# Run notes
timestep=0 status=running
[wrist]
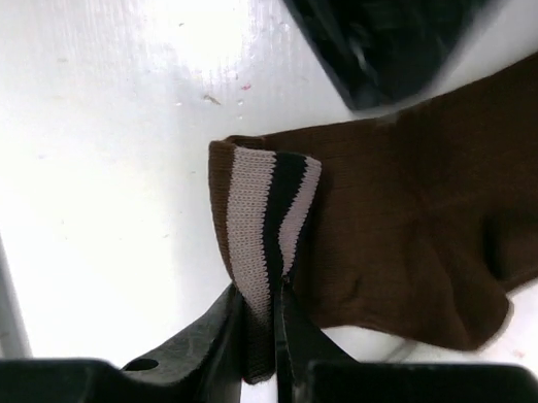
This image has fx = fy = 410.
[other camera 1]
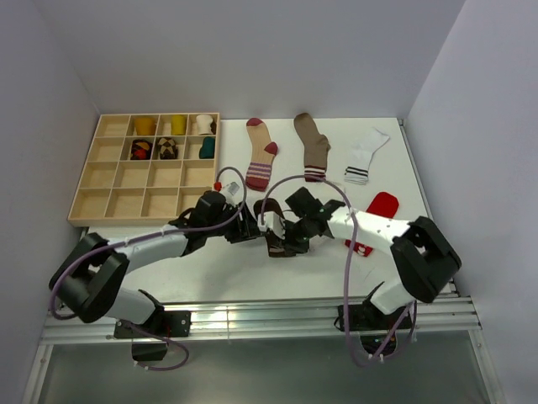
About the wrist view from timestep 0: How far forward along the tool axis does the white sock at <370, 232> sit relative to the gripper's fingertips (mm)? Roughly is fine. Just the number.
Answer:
19
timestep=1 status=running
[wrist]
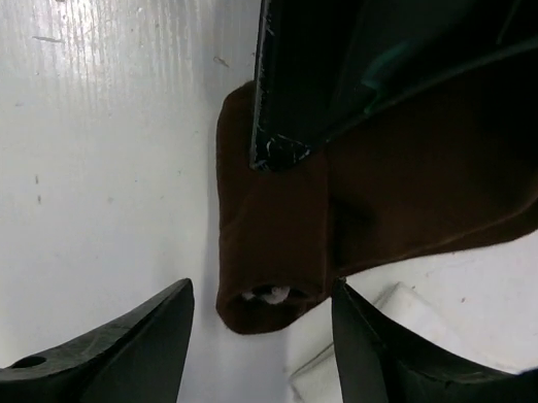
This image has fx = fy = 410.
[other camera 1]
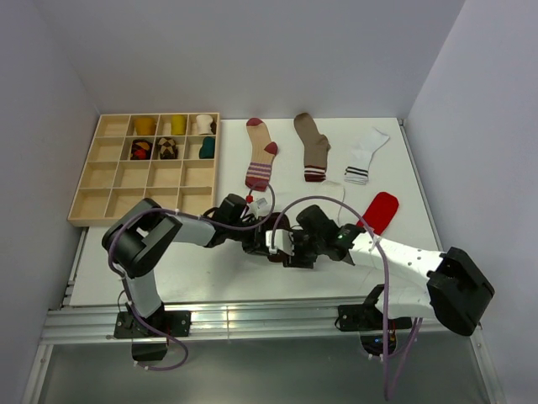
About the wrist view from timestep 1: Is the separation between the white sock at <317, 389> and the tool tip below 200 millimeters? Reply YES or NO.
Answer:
YES
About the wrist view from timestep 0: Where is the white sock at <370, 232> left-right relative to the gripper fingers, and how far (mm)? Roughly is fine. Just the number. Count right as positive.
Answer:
41
